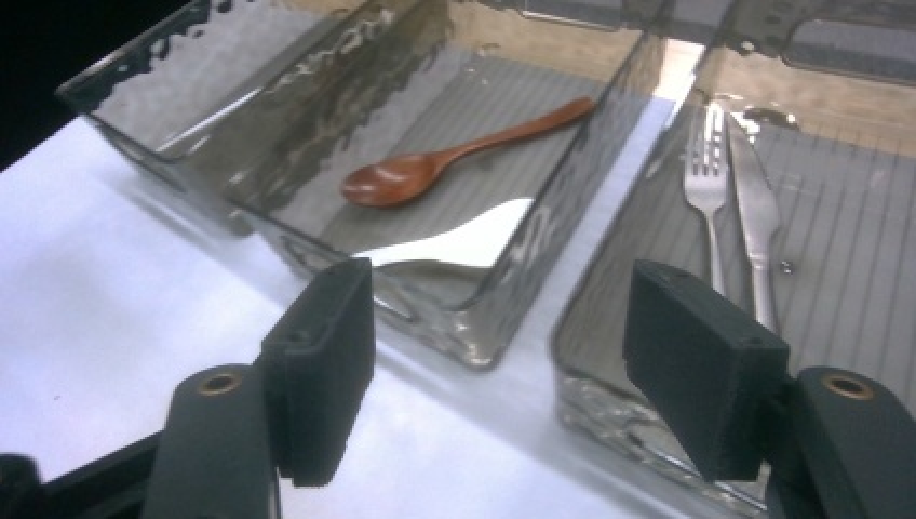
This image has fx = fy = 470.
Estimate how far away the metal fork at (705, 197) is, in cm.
26.1
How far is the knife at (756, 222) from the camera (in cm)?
27.2
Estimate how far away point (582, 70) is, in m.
0.354
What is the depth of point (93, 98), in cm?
33.8
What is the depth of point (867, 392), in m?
0.063
